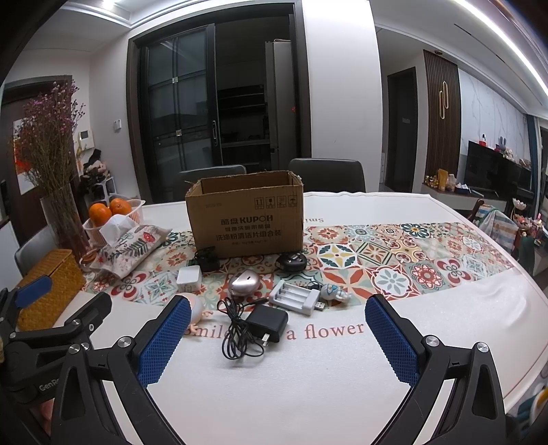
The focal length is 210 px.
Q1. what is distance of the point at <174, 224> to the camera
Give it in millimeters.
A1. The depth is 630mm.

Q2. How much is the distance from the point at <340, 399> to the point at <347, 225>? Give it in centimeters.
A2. Somewhere around 44.6cm.

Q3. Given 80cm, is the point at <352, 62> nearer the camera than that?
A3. No

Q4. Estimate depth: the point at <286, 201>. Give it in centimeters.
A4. Roughly 39.1cm from the viewpoint.

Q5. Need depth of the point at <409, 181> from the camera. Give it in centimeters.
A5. Depth: 271.0cm.

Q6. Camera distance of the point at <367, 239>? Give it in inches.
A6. Estimated at 19.2in.

